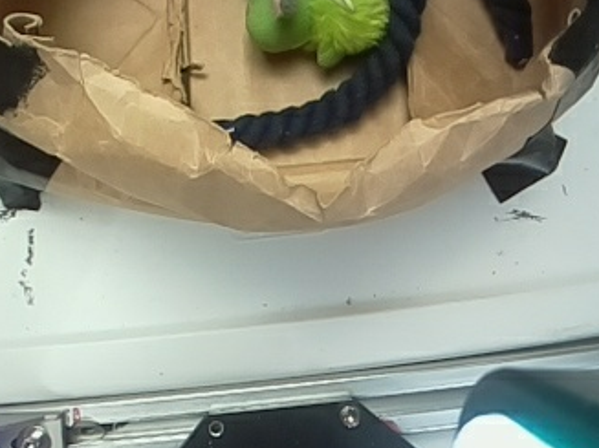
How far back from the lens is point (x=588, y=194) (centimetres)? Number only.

30.6

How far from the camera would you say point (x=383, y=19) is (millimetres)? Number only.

264

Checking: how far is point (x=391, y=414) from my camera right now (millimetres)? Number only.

284

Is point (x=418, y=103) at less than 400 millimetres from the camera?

yes

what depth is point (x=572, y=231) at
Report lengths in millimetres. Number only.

303

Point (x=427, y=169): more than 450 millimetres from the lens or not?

no

